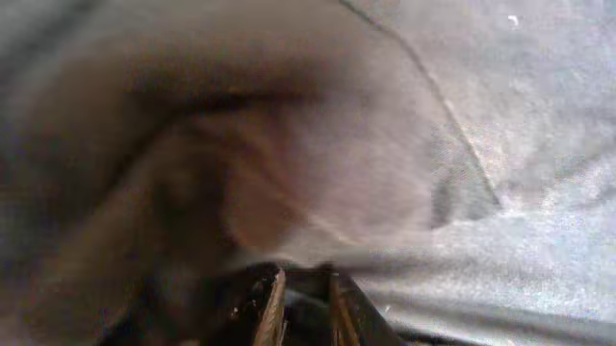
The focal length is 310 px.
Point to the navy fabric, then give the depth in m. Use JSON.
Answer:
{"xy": [520, 126], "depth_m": 0.104}

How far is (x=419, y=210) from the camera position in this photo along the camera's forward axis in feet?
0.360

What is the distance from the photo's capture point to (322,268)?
0.342 feet

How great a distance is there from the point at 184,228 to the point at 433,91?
9.2cm

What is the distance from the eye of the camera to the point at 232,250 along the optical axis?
0.103 metres

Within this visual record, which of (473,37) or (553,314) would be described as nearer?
(473,37)

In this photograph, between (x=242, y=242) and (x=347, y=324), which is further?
(x=242, y=242)

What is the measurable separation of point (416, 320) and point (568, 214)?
6.9 cm

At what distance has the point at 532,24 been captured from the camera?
0.096m

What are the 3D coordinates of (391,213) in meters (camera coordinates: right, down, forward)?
(0.028, 0.014, 0.108)

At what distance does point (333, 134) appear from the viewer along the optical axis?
0.329 feet

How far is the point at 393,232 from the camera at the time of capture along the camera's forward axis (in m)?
0.109

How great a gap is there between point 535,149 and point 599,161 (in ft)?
0.085

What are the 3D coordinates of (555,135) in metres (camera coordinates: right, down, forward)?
(0.084, -0.013, 0.105)

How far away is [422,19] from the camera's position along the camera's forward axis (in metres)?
0.091

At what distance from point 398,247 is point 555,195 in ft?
0.197

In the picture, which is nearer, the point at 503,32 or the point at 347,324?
the point at 347,324

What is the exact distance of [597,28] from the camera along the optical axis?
0.099m
